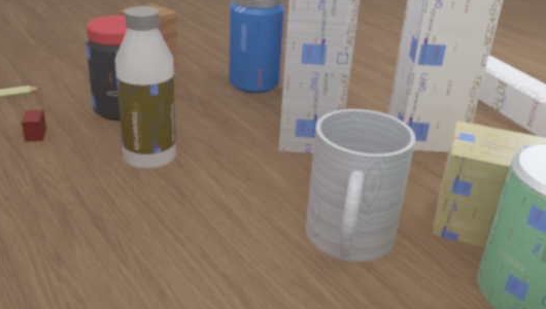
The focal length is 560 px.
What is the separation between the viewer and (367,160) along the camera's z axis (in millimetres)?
393

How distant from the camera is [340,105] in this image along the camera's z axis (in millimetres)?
550

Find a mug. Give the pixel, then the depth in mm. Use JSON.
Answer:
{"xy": [359, 171], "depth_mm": 397}

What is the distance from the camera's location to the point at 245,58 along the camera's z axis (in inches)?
26.52

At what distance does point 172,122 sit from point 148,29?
9.5 cm

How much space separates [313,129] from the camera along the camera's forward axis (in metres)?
0.565

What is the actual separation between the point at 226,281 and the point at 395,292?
0.124 m

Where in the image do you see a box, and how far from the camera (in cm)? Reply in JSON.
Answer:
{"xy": [447, 38], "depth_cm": 53.3}

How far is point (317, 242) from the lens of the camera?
1.473 feet

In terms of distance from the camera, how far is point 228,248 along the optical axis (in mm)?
445

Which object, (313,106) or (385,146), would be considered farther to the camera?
(313,106)

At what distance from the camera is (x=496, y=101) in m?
0.695

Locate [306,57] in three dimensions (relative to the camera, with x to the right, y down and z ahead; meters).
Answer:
(0.032, -0.093, 0.526)

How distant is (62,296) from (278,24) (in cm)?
40.3

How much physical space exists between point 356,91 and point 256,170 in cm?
24.1

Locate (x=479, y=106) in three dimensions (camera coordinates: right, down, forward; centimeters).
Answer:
(26.2, -6.1, 70.6)

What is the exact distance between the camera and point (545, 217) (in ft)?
1.139
